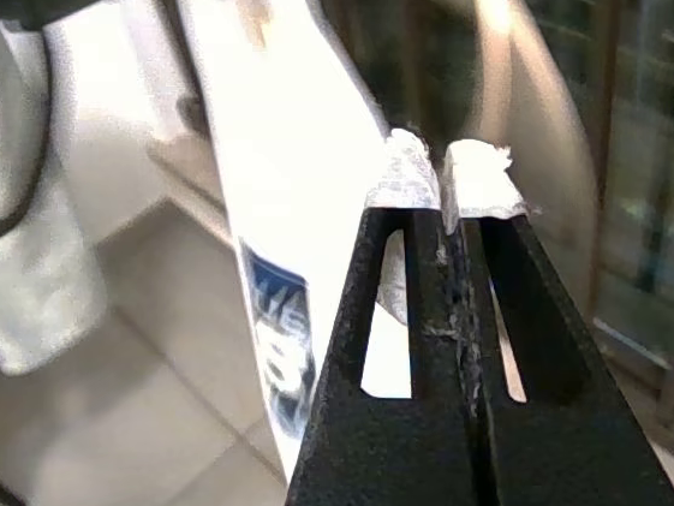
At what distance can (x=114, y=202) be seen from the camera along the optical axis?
1.707 m

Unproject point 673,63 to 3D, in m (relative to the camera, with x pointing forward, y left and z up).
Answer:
(0.653, -0.294, 0.166)

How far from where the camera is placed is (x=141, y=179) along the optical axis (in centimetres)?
171.2

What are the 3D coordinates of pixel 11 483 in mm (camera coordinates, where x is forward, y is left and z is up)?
(1556, 624, -439)

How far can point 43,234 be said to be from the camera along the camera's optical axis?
1063 mm

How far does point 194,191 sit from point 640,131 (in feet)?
3.304

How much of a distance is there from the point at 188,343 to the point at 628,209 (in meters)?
1.098

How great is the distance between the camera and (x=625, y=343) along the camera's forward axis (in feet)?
3.291

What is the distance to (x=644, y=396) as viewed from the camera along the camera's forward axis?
99.2cm

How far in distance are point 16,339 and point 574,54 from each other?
2.794 feet

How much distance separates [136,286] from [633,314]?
1.211 metres

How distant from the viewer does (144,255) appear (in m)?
1.897

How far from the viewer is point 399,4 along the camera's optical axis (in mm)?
893

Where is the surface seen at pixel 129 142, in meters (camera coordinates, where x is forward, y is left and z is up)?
(1.620, 0.431, 0.233)

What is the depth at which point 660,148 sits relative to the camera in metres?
0.734

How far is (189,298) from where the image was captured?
69.81 inches
